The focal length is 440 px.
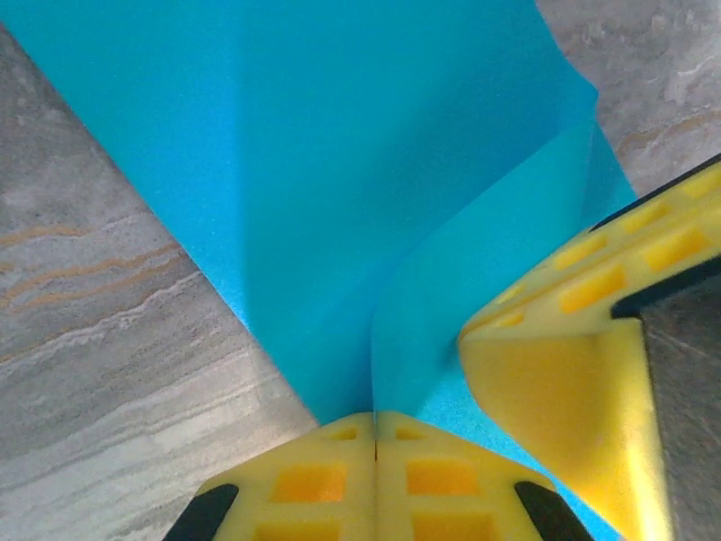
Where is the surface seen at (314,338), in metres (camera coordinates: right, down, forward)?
(-0.010, 0.014, 0.090)

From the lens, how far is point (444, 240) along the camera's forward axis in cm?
9.8

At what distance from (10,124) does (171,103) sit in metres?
0.026

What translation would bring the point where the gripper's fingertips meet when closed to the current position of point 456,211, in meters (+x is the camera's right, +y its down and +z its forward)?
(0.019, -0.048, 0.006)

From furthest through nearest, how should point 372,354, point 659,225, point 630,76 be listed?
point 630,76 → point 372,354 → point 659,225

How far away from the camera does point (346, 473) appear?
67 mm

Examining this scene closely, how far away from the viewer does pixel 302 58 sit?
0.087m

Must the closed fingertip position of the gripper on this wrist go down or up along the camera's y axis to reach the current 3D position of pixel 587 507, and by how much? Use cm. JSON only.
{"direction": "down", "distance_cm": 2.3}

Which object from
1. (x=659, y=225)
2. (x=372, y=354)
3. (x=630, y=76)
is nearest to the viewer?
(x=659, y=225)

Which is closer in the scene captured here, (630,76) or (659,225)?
(659,225)

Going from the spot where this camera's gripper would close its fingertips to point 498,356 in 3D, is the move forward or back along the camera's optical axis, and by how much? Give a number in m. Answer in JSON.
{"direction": "back", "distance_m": 0.019}

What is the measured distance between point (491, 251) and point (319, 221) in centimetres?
4.0

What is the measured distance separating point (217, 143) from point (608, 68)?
0.322 ft

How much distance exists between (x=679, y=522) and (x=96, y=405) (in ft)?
0.298

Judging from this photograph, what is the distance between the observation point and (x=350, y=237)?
92 millimetres

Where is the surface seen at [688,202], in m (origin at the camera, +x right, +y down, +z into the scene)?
(0.053, -0.011, 0.072)

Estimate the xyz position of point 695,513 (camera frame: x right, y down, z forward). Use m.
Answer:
(0.040, 0.029, 0.053)

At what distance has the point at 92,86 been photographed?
0.077 m

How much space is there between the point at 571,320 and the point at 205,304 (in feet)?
0.207

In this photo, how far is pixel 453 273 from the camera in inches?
3.86

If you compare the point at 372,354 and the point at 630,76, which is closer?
the point at 372,354

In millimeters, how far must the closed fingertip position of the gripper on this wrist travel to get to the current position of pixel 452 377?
22

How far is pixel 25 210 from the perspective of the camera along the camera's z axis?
0.074 metres

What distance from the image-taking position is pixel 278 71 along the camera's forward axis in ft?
0.282

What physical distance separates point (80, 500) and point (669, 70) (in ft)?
0.553

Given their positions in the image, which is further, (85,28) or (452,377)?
(452,377)

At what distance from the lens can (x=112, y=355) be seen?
0.079 m
